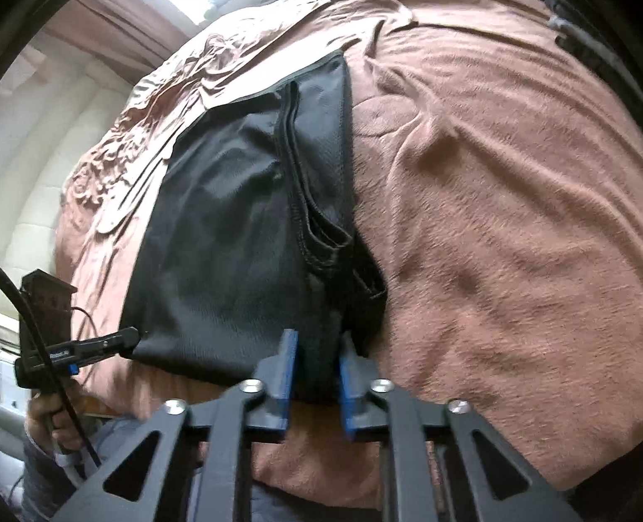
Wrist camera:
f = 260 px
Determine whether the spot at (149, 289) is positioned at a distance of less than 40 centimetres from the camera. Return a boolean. True
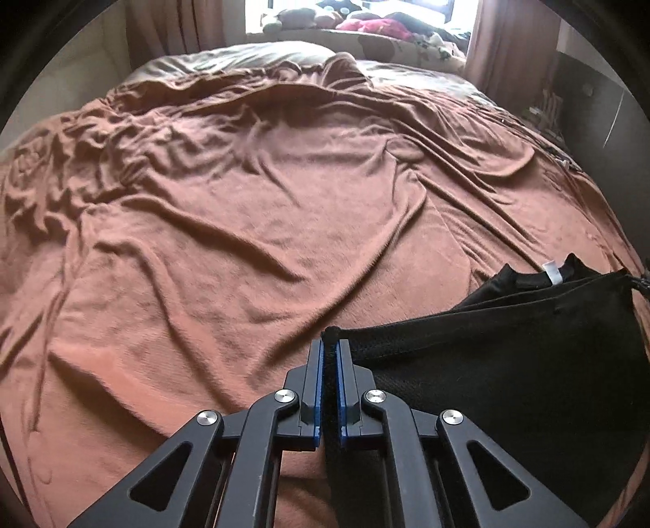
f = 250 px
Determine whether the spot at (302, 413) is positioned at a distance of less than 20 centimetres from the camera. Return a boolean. True
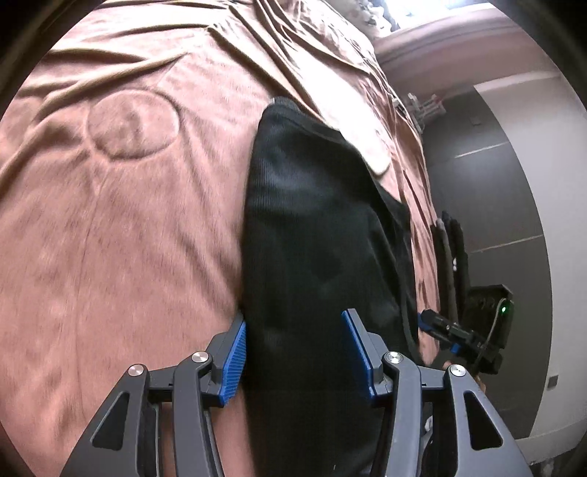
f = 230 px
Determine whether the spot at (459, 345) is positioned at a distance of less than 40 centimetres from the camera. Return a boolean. True
